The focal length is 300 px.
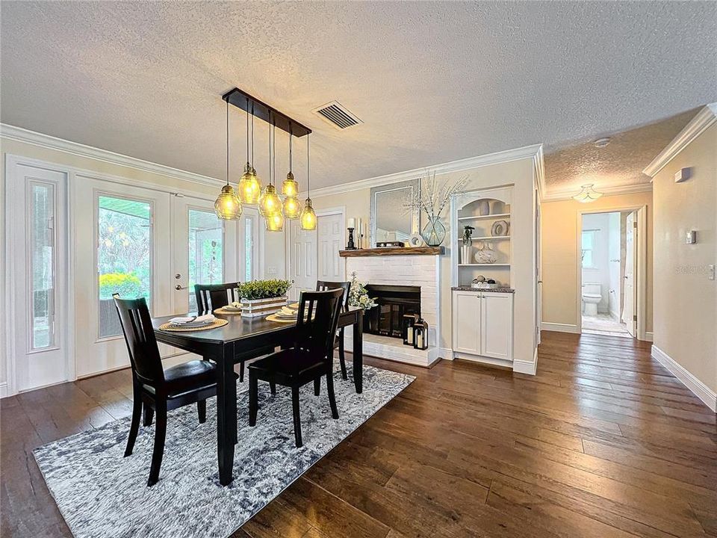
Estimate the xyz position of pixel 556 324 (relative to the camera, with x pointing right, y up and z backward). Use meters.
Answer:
(3.62, -1.02, -5.43)

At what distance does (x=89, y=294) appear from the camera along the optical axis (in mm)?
3246

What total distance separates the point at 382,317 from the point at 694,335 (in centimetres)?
325

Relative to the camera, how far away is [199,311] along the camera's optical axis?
2.83 m

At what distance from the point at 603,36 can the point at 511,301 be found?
8.02 ft

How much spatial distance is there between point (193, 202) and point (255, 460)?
11.7 ft

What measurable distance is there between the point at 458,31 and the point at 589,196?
170 inches

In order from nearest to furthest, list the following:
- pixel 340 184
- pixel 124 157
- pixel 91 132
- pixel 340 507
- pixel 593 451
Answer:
pixel 340 507 → pixel 593 451 → pixel 91 132 → pixel 124 157 → pixel 340 184

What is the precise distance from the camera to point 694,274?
2.86m

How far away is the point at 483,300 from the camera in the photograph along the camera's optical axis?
3584 millimetres

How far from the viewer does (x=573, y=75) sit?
1.99m

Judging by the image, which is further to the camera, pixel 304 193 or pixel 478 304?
pixel 304 193

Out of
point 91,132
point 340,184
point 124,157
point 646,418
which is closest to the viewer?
point 646,418

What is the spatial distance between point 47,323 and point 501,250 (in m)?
5.12

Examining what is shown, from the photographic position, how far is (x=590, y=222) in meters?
7.51

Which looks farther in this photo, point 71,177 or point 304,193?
point 304,193

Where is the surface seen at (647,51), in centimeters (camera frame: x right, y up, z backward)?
(172, 129, -177)

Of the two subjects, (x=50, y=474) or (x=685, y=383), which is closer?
(x=50, y=474)

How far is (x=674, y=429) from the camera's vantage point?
2201 millimetres

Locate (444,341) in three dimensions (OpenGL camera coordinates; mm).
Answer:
(1114, -939, -3875)

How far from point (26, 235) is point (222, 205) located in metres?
2.20

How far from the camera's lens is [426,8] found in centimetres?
149

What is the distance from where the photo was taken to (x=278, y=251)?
5391 millimetres
